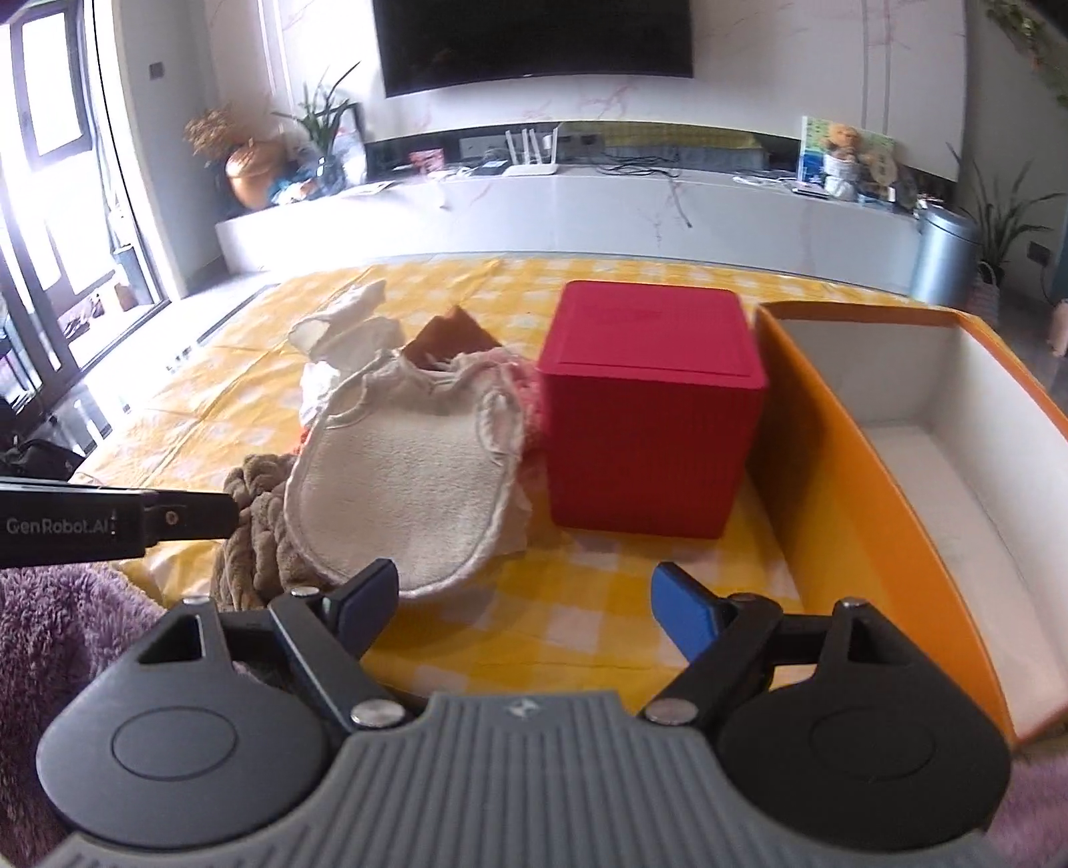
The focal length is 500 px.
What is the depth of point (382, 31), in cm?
132.5
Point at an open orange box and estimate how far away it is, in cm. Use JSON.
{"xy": [934, 468], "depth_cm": 30.5}
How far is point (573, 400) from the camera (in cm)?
24.2
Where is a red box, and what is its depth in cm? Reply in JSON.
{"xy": [647, 414], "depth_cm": 23.7}
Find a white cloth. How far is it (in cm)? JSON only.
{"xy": [340, 328], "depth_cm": 32.3}
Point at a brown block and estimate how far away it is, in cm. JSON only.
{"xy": [447, 334], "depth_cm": 39.0}
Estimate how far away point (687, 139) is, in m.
1.506
